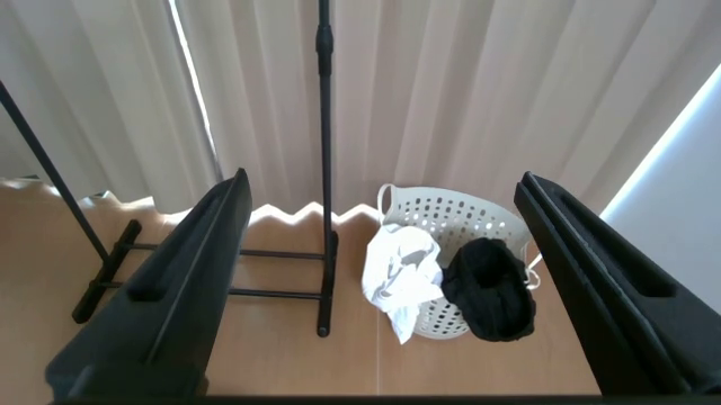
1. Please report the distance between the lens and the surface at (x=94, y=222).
139.7cm.
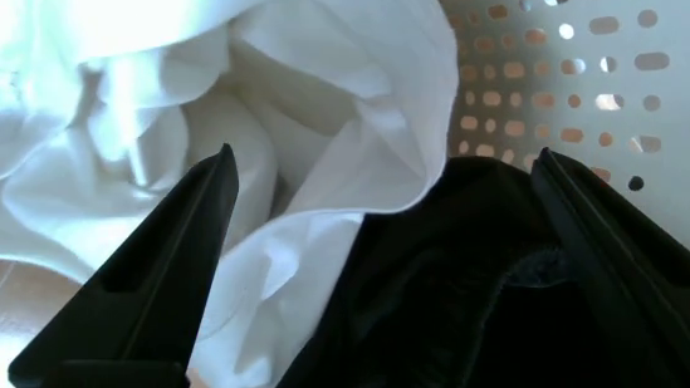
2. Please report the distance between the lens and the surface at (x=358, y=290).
20.3cm.
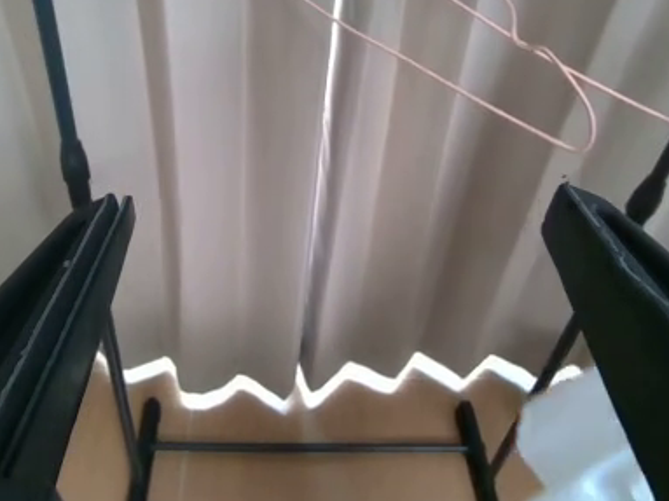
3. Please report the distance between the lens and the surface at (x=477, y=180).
110.3cm.
